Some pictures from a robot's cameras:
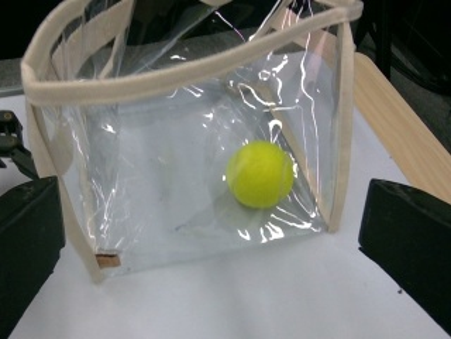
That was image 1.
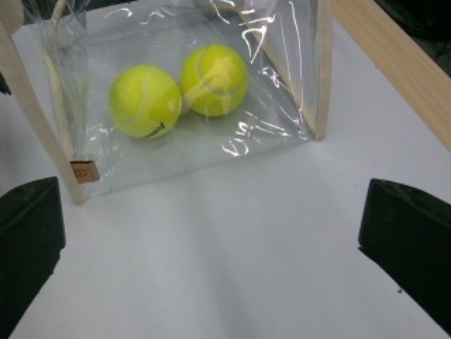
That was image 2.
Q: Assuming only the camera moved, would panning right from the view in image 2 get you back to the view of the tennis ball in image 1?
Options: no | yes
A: no
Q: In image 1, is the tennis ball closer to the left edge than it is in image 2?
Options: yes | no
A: no
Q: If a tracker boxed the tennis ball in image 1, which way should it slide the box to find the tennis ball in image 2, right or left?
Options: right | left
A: left
